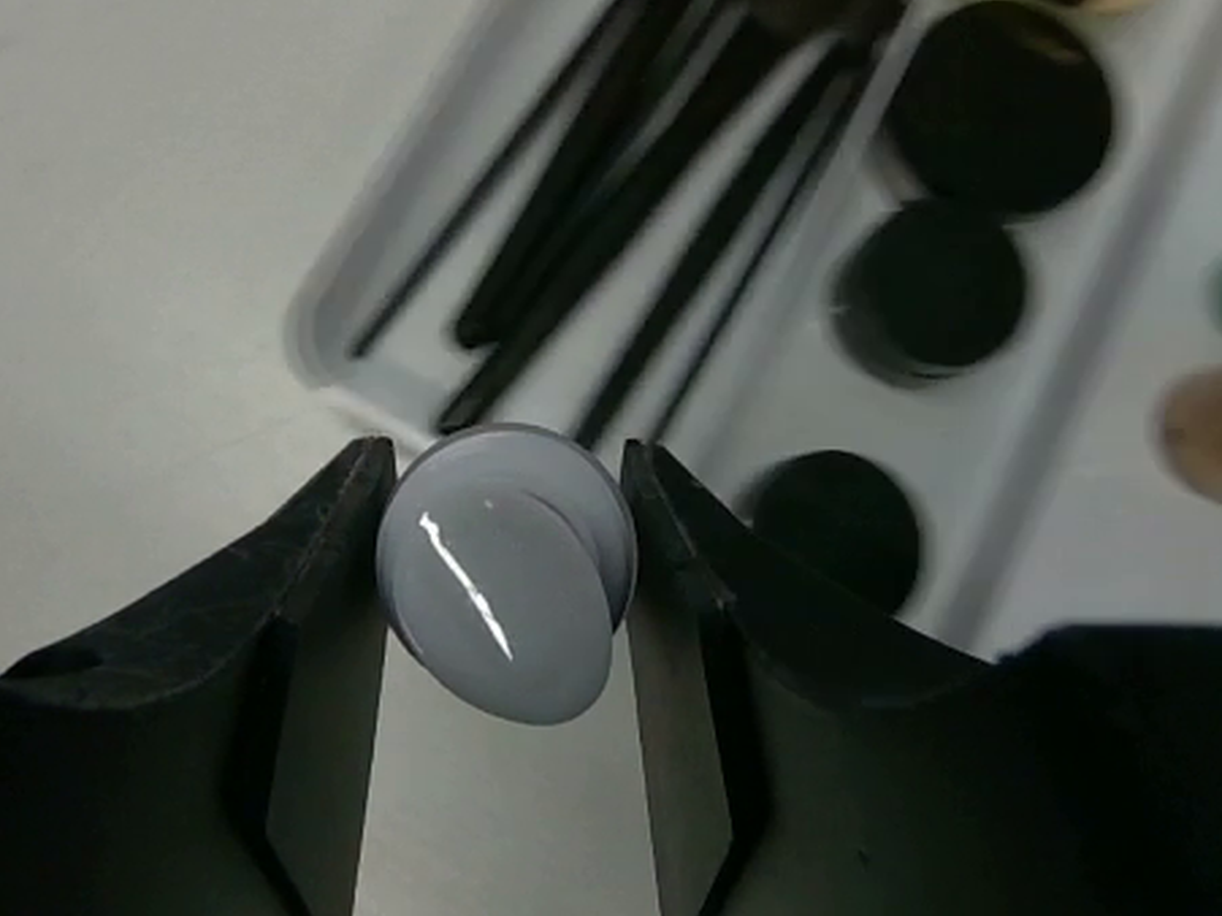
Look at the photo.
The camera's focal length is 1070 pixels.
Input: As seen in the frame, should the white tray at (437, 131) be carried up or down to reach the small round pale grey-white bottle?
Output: down
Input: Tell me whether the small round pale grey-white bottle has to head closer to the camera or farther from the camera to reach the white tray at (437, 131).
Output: farther
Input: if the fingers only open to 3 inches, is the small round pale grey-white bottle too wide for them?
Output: Nope
